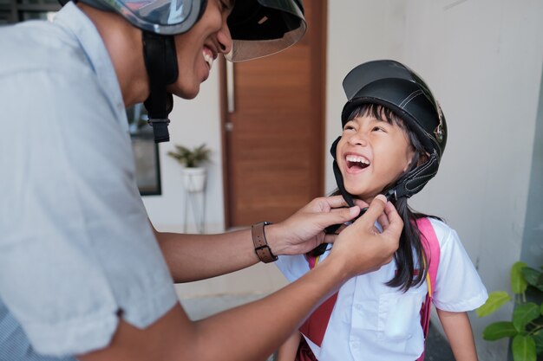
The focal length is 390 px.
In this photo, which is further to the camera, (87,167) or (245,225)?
(245,225)

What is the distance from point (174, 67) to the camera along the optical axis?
0.80 metres

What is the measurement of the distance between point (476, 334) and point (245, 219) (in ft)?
8.88

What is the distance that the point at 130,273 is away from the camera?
567mm

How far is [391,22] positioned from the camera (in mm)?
3447

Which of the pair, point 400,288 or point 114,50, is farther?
point 400,288

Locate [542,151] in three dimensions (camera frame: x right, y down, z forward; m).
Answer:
(1.17, -0.12, 1.70)

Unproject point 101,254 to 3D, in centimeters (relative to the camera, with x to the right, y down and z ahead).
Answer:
(-23, 10, 55)

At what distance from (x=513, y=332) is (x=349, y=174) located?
1.03m

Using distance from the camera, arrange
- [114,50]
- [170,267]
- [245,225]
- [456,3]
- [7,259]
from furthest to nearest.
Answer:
[245,225]
[456,3]
[170,267]
[114,50]
[7,259]

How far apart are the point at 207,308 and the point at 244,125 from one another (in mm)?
2051

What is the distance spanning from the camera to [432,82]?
2.61 m

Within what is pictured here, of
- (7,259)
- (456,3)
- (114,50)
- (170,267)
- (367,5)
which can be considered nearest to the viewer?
(7,259)

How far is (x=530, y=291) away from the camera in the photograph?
1.73 m

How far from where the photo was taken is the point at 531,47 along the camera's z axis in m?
1.72

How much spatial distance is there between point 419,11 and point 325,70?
4.36 feet

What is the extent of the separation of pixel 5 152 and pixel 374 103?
101 cm

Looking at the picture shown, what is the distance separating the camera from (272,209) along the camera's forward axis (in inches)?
175

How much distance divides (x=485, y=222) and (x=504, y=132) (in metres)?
0.49

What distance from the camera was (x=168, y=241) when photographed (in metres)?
1.20

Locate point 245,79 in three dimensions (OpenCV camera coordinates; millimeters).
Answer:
(-275, -1056, 4109)

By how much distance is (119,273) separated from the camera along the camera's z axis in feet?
1.83
